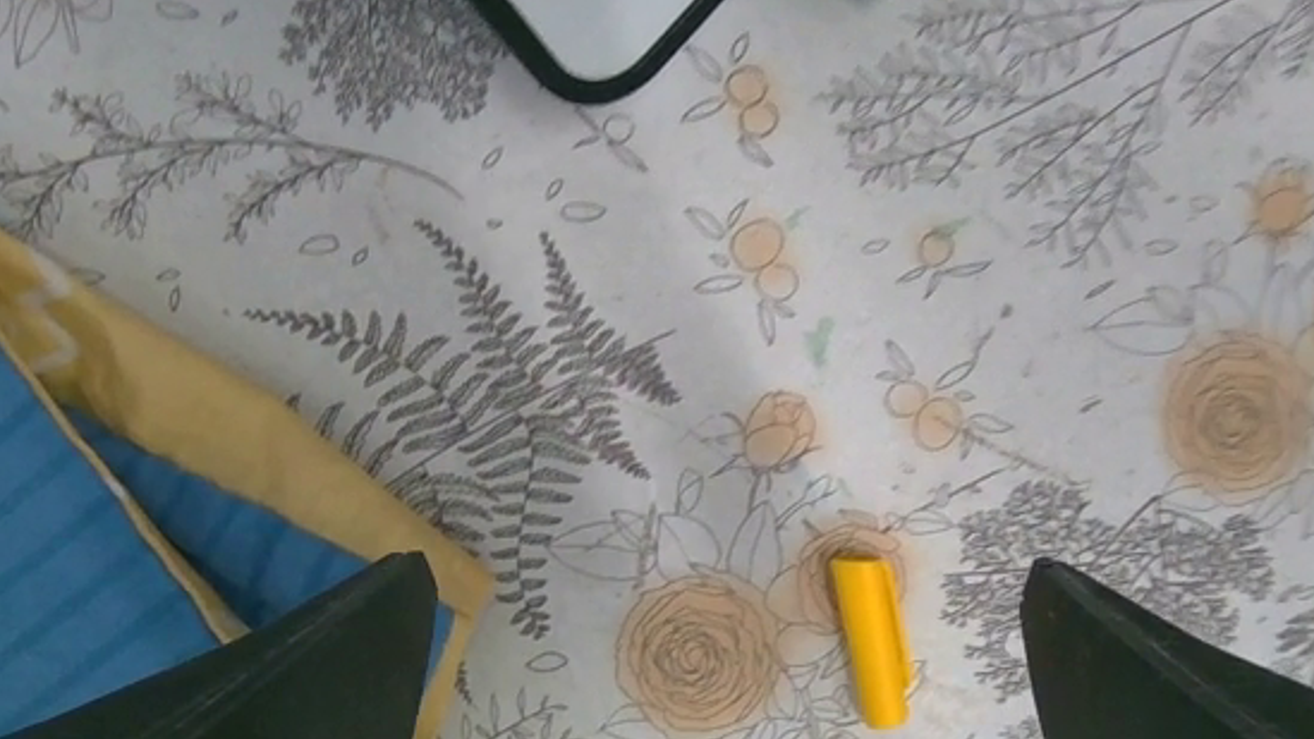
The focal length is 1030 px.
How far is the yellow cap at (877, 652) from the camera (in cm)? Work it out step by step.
Physical span: about 4.3 cm
Edge pixels: (856, 555), (894, 728)
Apparent span = sqrt((894 - 856)^2 + (728 - 555)^2) = 177 px
Distance = focal length * physical span / apparent span = 1030 * 4.3 / 177 = 25.0 cm
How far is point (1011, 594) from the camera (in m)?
0.255
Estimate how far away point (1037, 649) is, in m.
0.141
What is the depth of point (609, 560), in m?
0.244
